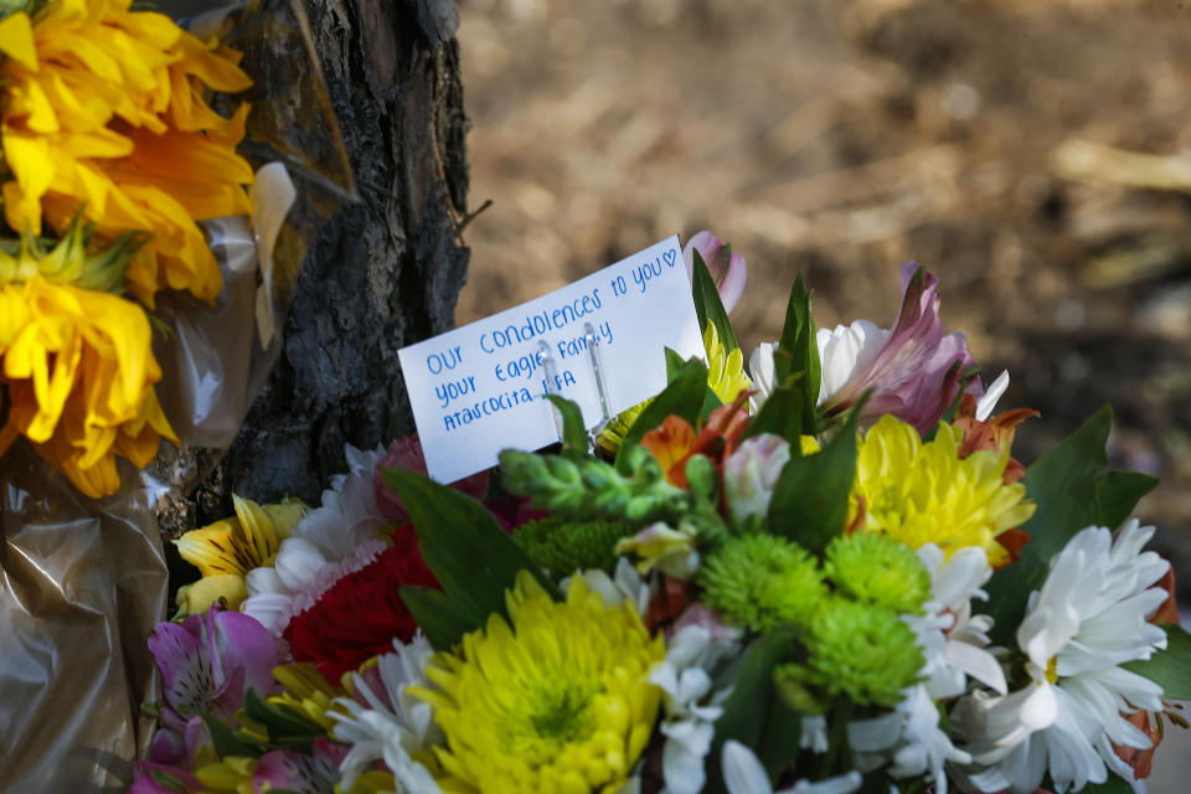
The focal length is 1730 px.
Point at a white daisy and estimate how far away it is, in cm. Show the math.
Pixel: (955, 623)
Edges: (952, 555), (959, 695)
Span in the image = √((959 − 952)² + (695 − 555)²) = 140 px
Real span ≈ 3.6 cm
Depth = focal length × real span ÷ span in the image = 1730 × 3.6 ÷ 140 = 44.5 cm
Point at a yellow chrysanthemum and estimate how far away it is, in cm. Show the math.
Pixel: (936, 491)
Edges: (856, 462), (1022, 521)
Span in the image = √((1022 − 856)² + (521 − 462)²) = 176 px
Real span ≈ 4.8 cm
Depth = focal length × real span ÷ span in the image = 1730 × 4.8 ÷ 176 = 47.2 cm
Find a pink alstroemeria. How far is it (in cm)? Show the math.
Pixel: (907, 361)
Edges: (874, 418), (938, 279)
Span in the image = √((938 − 874)² + (418 − 279)²) = 153 px
Real span ≈ 4.9 cm
Depth = focal length × real span ÷ span in the image = 1730 × 4.9 ÷ 153 = 55.4 cm
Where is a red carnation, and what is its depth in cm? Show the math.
Pixel: (361, 611)
Edges: (297, 660), (421, 553)
Span in the image = √((421 − 297)² + (660 − 553)²) = 164 px
Real span ≈ 4.7 cm
Depth = focal length × real span ÷ span in the image = 1730 × 4.7 ÷ 164 = 49.6 cm
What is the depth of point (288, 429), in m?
0.636
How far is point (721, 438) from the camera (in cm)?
46.4
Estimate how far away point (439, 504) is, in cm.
47.3
